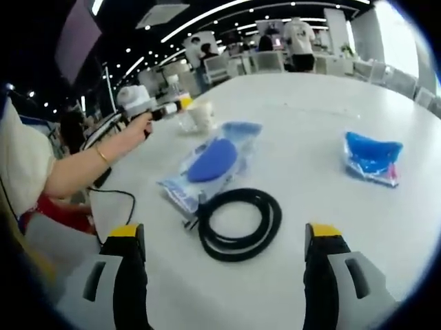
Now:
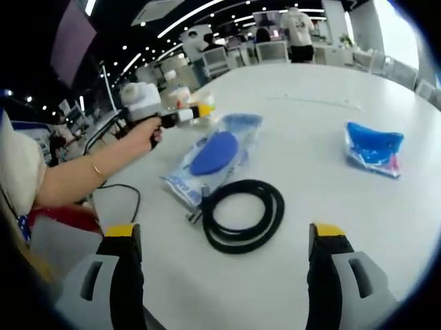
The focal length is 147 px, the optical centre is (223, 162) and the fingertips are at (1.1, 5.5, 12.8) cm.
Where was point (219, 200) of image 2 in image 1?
[215, 207]
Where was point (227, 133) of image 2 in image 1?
[226, 140]
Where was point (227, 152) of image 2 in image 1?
[225, 160]
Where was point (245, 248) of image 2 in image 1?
[241, 256]
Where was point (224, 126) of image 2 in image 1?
[223, 134]
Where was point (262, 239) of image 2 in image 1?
[259, 248]
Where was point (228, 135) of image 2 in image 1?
[227, 143]
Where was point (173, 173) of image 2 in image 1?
[170, 179]
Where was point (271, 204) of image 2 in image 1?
[268, 213]
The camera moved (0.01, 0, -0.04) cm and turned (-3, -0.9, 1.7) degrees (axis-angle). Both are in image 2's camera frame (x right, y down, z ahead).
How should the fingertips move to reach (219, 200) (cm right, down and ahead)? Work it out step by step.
Match in image 1: (215, 207)
Lens distortion: small
Without the rotation = (215, 207) rotated by (3, 0.9, -1.7) degrees = (219, 199)
Disparity in y = 199 - 200 = -1 px, too small to triangulate
Estimated depth ~ 20.7 cm
Right of the camera ~ -0.6 cm
Down from the camera ~ 5.5 cm
Offset = (right, down, depth) - fingertips = (-0.6, 5.5, 20.7) - (1.1, 5.5, 12.8) = (-1.7, 0.0, 7.9) cm
Between the fingers? no
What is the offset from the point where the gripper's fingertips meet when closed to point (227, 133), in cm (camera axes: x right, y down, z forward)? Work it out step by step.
Match in image 1: (226, 140)
Lens distortion: small
Without the rotation = (226, 140) rotated by (3, 0.9, -1.7) degrees = (228, 132)
Disparity in x = 228 - 227 = 1 px, too small to triangulate
Estimated depth ~ 29.4 cm
Right of the camera = (x - centre x) * depth / focal length = (227 - 223) * 29.4 / 147 = 0.8 cm
Down from the camera = (y - centre y) * depth / focal length = (133 - 162) * 29.4 / 147 = -5.8 cm
Offset = (right, down, depth) - fingertips = (0.8, -5.8, 29.4) - (1.1, 5.5, 12.8) = (-0.3, -11.3, 16.6) cm
Between the fingers? no
